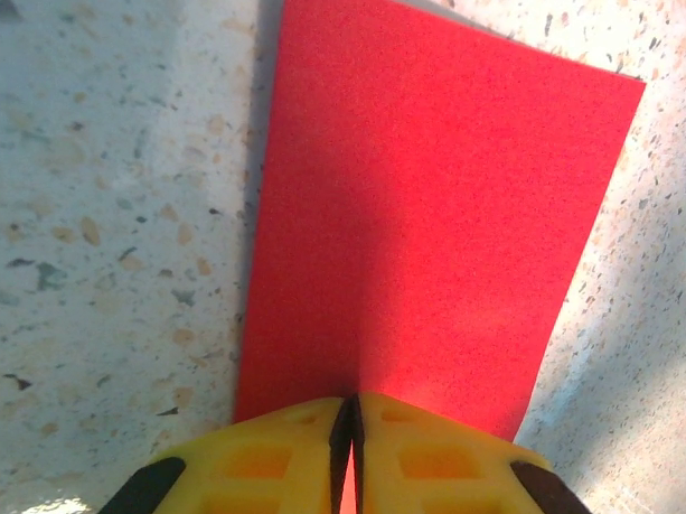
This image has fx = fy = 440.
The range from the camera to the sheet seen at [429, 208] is 0.081 metres.
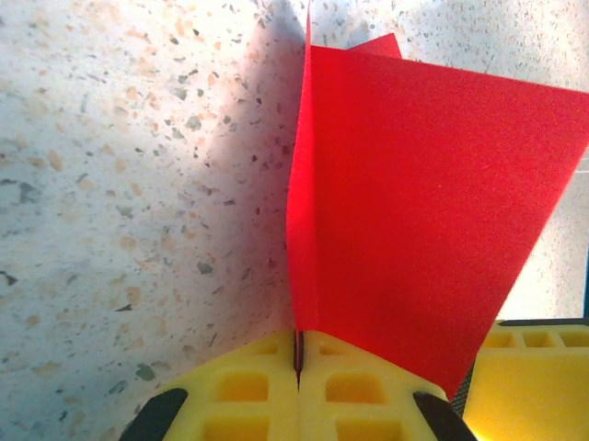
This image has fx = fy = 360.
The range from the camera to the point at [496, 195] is 0.083 metres.
